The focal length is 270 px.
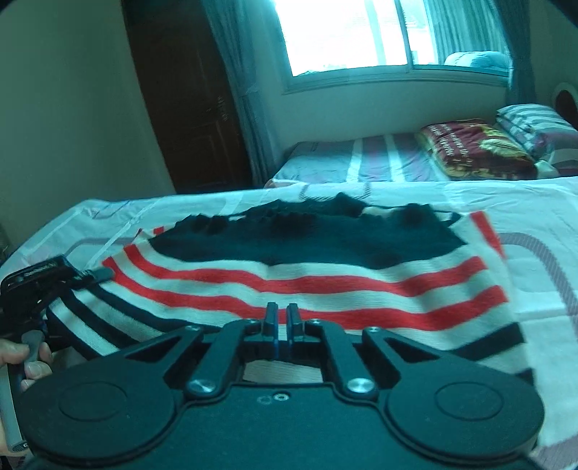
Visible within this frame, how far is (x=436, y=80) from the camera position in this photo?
4.324 ft

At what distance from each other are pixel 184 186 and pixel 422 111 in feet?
6.805

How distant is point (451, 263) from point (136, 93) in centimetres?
258.4

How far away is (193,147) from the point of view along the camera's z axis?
207.7cm

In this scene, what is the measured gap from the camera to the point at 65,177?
139.5 cm

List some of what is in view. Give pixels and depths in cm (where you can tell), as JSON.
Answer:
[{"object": "bed sheet", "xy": [542, 217]}, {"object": "small knit garment", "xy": [318, 278], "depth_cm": 23.8}, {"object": "dark wardrobe", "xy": [195, 109], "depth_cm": 187.3}, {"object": "window", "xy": [361, 36]}, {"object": "folded red blanket", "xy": [477, 148], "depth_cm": 92.2}]

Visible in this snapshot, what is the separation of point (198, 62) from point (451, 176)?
1889 millimetres

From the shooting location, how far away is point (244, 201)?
453mm

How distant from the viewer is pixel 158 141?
2.131 metres

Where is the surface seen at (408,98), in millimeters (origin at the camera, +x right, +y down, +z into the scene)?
(834, -988, 1455)

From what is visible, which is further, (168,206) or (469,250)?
(168,206)

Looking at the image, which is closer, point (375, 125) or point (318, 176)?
point (318, 176)

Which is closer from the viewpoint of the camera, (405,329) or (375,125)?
(405,329)

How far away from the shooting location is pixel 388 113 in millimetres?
1552

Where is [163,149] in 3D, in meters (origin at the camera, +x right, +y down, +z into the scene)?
(-1.100, -0.892, 2.171)

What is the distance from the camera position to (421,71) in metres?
1.325

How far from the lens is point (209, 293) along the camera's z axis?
0.818 ft

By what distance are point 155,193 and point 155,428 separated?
98.29 inches
